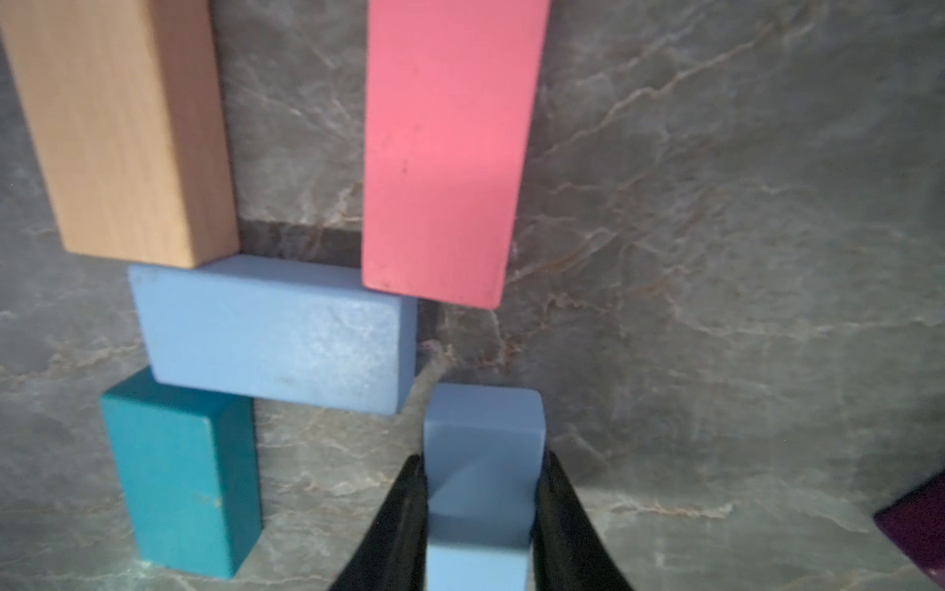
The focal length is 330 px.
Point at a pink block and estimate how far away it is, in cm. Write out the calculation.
Location: (454, 54)
Opposite edges: (365, 133), (524, 155)
Size in pixels = √((524 − 365)² + (155 − 133)²) = 161 px
Real size ≈ 2.8 cm
Distance = focal length × real size ÷ size in pixels = 330 × 2.8 ÷ 161 = 5.7 cm
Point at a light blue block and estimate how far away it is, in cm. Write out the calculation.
Location: (261, 327)
Opposite edges: (262, 397), (279, 260)
Size in pixels = √((279 − 262)² + (397 − 260)²) = 138 px
Real size ≈ 3.1 cm
Distance = focal length × real size ÷ size in pixels = 330 × 3.1 ÷ 138 = 7.4 cm
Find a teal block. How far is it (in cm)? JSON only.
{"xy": [178, 432], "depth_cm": 8.5}
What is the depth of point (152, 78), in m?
0.06
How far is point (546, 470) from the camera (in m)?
0.09
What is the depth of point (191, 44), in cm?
6.5
